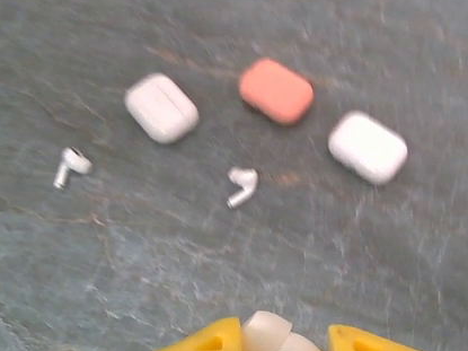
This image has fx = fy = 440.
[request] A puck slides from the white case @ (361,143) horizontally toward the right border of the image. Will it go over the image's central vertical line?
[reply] no
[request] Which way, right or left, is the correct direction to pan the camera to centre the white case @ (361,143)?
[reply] right
